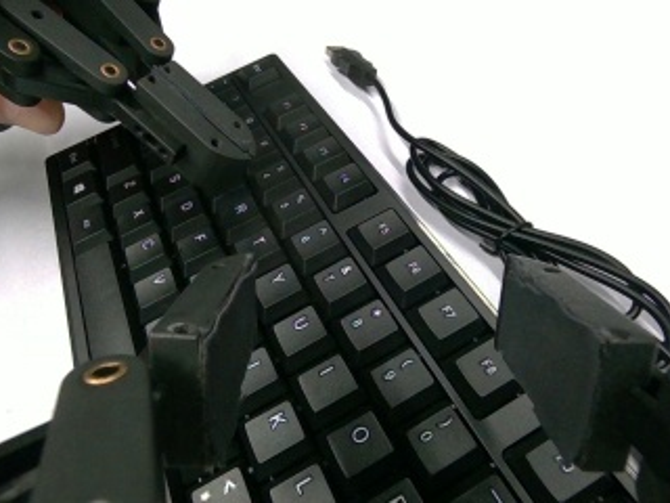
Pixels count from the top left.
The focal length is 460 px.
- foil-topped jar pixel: No foil-topped jar in view.
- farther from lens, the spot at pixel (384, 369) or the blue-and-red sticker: Blue-and-red sticker not visible.
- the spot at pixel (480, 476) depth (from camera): 111 mm.
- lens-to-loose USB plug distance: 240 mm.
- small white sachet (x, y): Can't see any small white sachet.
